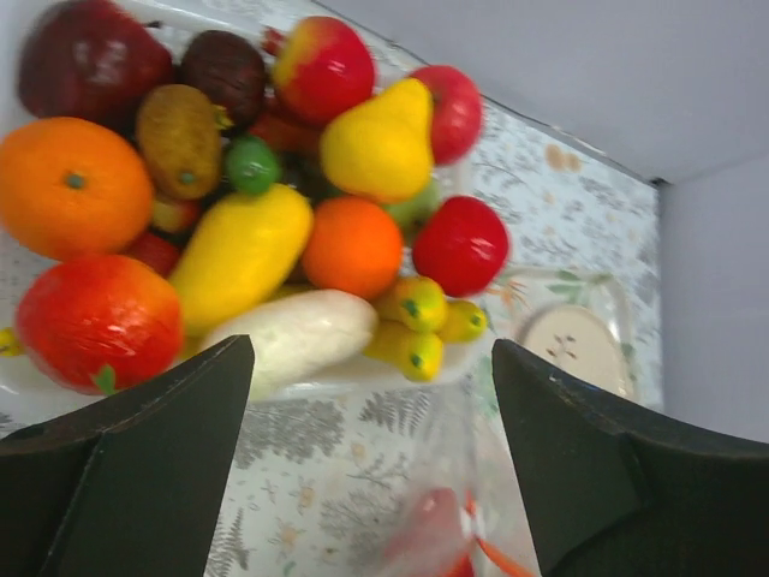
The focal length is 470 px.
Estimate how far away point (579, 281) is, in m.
0.643
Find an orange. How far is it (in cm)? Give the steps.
Position in the image: (76, 185)
Opposite edges: (76, 119), (76, 256)
Size in the image = 256 - 119 = 137 px
Physical size ≈ 7.0 cm
Distance from the camera = focal length × physical size / size in the image = 470 × 7.0 / 137 = 24.0 cm
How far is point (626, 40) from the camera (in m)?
0.521
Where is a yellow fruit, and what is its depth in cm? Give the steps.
Position in the image: (375, 147)
Opposite edges: (321, 142), (429, 140)
Size in the image = √((429 - 321)² + (142 - 140)²) = 108 px
Physical size ≈ 7.3 cm
Distance from the camera = focal length × physical size / size in the image = 470 × 7.3 / 108 = 31.8 cm
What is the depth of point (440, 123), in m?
0.358
